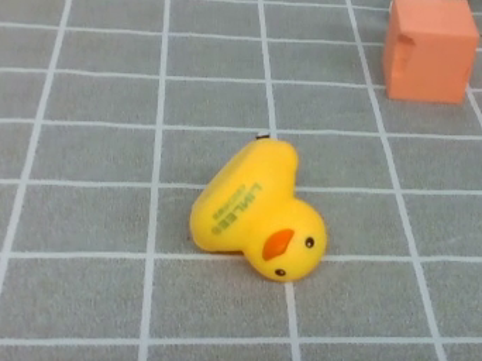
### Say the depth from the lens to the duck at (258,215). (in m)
~0.293 m.

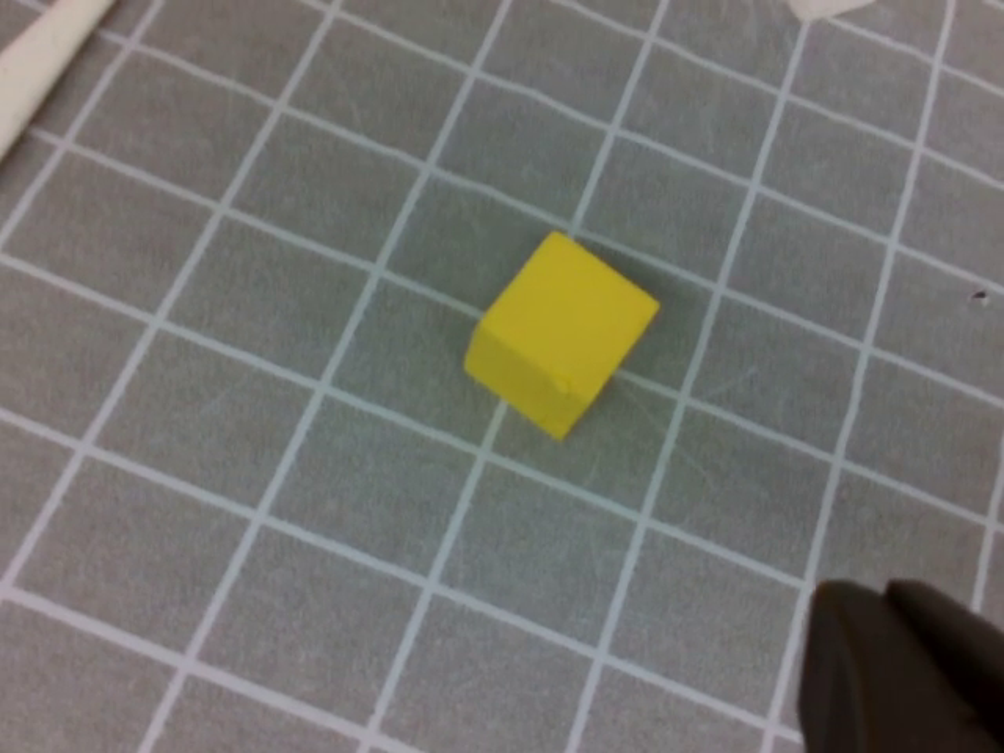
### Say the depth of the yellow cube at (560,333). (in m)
~0.233 m.

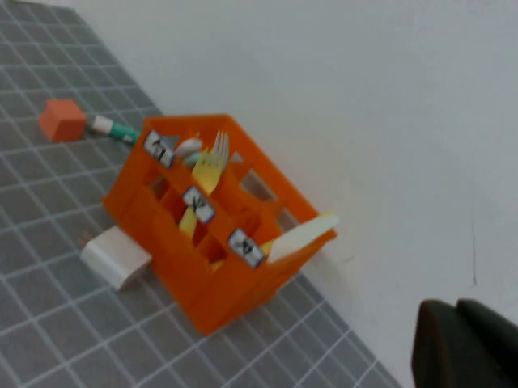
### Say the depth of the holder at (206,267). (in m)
~0.464 m.

